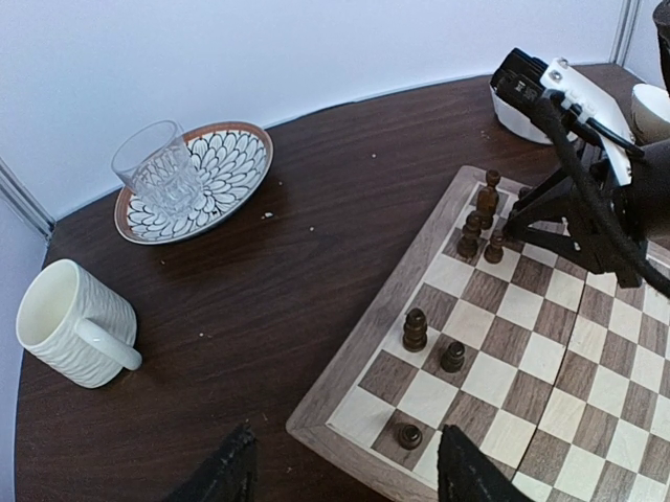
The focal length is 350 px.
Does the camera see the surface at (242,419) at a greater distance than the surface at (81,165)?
No.
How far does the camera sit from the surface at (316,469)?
8.4 inches.
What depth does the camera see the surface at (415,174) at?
14.4 inches.
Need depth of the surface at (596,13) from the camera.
17.6 inches.
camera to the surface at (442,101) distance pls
17.7 inches.
